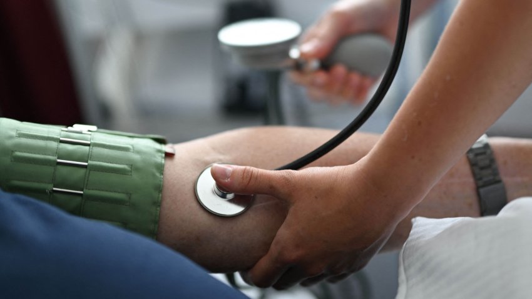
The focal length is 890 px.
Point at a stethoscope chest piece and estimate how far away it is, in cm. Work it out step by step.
Pixel: (219, 197)
Edge pixels: (196, 183), (245, 211)
Size in pixels = √((245 − 196)² + (211 − 183)²) = 56 px
True size ≈ 4.2 cm
Distance = focal length × true size / size in pixels = 890 × 4.2 / 56 = 66.8 cm
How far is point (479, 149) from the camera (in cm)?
72.6
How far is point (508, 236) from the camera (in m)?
0.584
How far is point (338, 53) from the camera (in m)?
0.857
